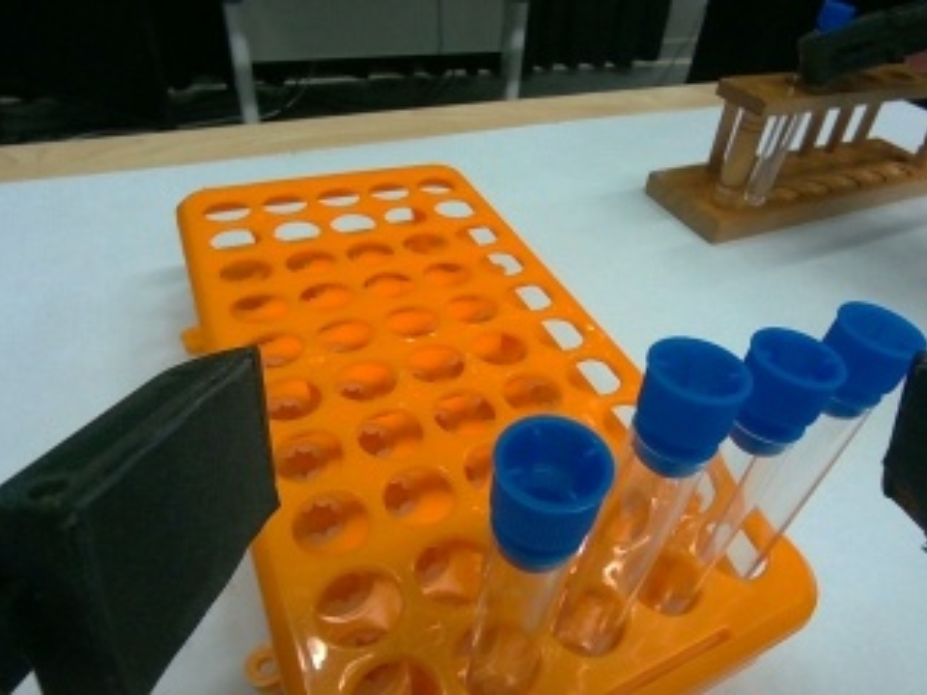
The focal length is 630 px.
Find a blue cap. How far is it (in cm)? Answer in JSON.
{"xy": [551, 456], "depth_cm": 8.7}
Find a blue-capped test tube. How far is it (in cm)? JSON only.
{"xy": [798, 369], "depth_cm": 10.9}
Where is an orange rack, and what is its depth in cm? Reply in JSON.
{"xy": [366, 273], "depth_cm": 23.1}
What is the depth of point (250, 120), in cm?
160.2
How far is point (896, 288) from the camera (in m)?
0.361
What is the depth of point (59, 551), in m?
0.053
